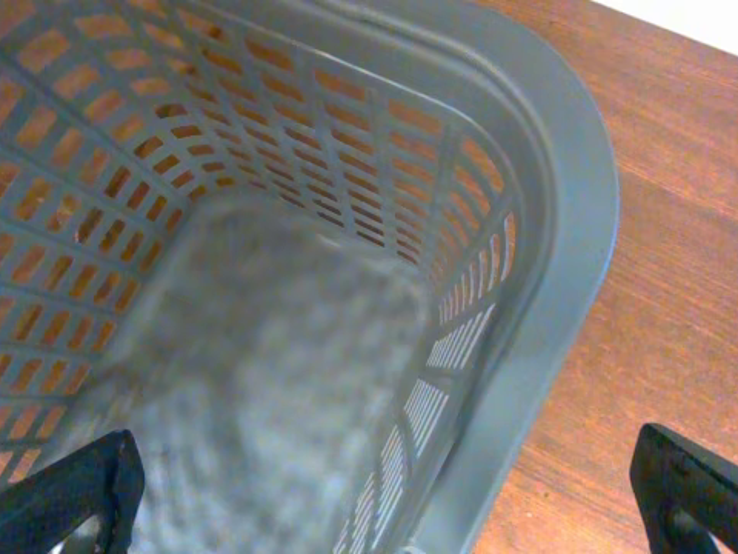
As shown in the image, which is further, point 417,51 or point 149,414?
point 149,414

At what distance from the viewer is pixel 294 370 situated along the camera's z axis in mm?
397

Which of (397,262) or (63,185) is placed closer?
(63,185)

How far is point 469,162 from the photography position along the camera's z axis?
0.20 meters

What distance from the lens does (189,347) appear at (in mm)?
411

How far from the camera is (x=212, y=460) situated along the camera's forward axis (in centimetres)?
39.0

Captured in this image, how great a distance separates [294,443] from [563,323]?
298 millimetres

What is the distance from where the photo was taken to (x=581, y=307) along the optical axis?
0.13 m

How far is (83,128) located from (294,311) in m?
0.19

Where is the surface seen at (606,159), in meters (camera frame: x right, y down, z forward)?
(0.068, -0.034, 0.139)

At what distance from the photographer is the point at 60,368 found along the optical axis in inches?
15.17

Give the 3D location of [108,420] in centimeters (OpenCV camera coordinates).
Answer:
(-20.8, 11.5, 40.6)

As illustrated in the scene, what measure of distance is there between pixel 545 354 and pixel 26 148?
0.975ft

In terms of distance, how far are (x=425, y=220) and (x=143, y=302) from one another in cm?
25.5

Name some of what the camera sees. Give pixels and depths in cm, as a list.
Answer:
- grey basket [558, 231]: 13.8 cm

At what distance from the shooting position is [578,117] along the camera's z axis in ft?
0.47

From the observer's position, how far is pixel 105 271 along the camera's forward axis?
0.37m

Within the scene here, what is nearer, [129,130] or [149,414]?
[129,130]
